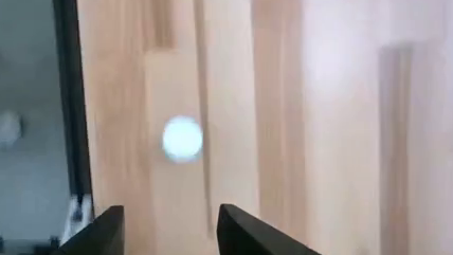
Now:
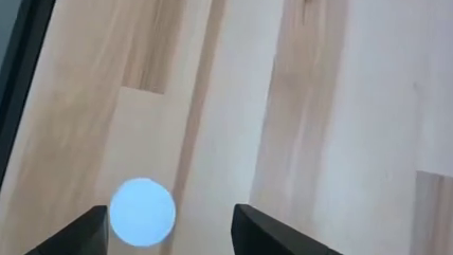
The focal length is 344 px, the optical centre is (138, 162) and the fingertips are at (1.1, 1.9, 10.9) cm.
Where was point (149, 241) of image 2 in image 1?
[192, 158]
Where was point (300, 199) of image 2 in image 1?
[290, 95]
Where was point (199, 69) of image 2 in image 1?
[195, 19]
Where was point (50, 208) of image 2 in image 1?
[124, 155]
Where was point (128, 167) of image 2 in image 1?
[166, 111]
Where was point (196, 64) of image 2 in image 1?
[192, 16]
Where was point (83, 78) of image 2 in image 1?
[116, 57]
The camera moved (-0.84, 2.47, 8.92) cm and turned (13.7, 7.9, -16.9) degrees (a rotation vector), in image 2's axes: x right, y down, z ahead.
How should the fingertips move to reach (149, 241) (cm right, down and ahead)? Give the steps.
Same point in image 1: (192, 158)
Lens distortion: small
Corrected for the turn = (192, 158) rotated by (-13.7, -7.9, 16.9) degrees = (132, 249)
Parallax in x = 132 - 149 = -17 px
Pixels from centre = 132 - 138 = -6 px
Depth = (focal length · move right - pixels from centre · move ahead) / parallax = (344 · (-0.84) - (-6) · 8.92) / (-17) = (-288.96 - (-53.52)) / (-17) = -235.44 / (-17) = 13.8 cm
Right of the camera = (x - centre x) · depth / focal length = (149 - 138) · 13.8 / 344 = 0.4 cm
Down from the camera = (y - centre y) · depth / focal length = (241 - 162) · 13.8 / 344 = 3.2 cm
From the fingertips = (right, down, depth) - fingertips = (0.4, 3.2, 13.8) - (1.1, 1.9, 10.9) = (-0.7, 1.3, 2.9) cm
Is that point where the fingertips would close? no
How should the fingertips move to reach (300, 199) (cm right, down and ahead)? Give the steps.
Same point in image 1: (290, 95)
Lens distortion: small
Corrected for the turn = (290, 95) rotated by (-13.7, -7.9, 16.9) degrees = (237, 216)
Parallax in x = 237 - 300 = -63 px
Pixels from centre = 237 - 138 = 99 px
Depth = (focal length · move right - pixels from centre · move ahead) / parallax = (344 · (-0.84) - 99 · 8.92) / (-63) = (-288.96 - 883.08) / (-63) = -1172.04 / (-63) = 18.6 cm
Right of the camera = (x - centre x) · depth / focal length = (300 - 138) · 18.6 / 344 = 8.8 cm
Down from the camera = (y - centre y) · depth / focal length = (199 - 162) · 18.6 / 344 = 2.0 cm
From the fingertips = (right, down, depth) - fingertips = (8.8, 2.0, 18.6) - (1.1, 1.9, 10.9) = (7.7, 0.1, 7.7) cm
Is that point where the fingertips would close? no
